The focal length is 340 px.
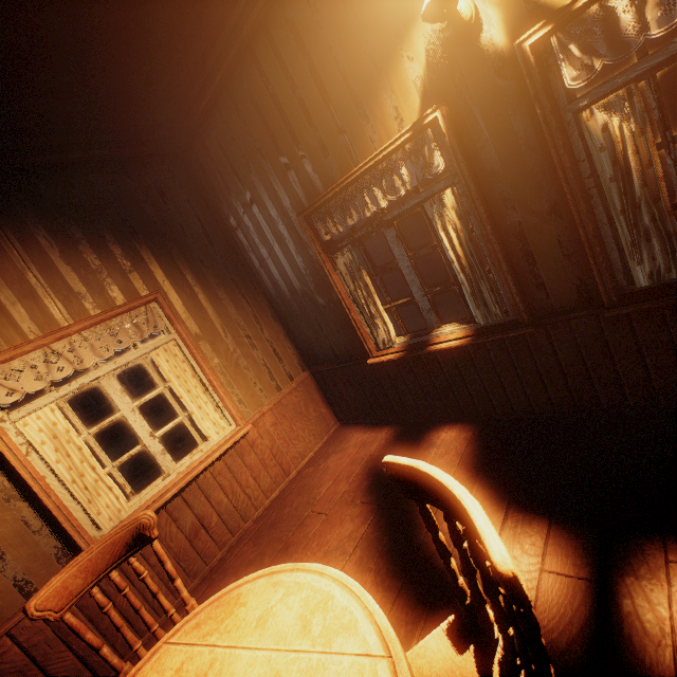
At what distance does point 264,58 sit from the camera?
2.76 metres

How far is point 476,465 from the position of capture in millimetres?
2658

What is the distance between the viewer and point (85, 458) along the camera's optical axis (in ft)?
8.67

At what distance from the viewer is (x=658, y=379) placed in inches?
86.4

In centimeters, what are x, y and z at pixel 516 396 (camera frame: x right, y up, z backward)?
(149, -48, -283)

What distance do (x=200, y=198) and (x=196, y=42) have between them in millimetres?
1427

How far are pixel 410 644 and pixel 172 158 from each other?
4.63 metres

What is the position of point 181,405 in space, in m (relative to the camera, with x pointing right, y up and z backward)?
(-8.69, -3.71, -18.72)

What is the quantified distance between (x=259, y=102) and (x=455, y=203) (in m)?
1.98

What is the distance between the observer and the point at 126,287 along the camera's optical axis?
314 centimetres

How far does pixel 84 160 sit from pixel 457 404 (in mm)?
4106

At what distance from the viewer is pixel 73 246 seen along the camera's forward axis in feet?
9.59

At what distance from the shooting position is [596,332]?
7.47 feet

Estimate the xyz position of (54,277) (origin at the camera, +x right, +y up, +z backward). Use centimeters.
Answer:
(-234, 50, -279)

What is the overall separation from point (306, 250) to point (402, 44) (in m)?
1.79

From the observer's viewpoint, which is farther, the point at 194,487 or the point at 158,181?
the point at 158,181

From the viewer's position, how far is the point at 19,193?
9.02 ft

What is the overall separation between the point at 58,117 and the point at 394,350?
3.45 metres

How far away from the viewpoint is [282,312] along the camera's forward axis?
13.7 ft

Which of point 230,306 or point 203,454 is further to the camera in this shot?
point 230,306

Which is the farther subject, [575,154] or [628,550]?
[575,154]

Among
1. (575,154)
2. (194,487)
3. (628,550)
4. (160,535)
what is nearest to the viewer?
(628,550)

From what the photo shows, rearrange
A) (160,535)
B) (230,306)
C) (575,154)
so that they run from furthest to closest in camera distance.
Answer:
(230,306) → (160,535) → (575,154)
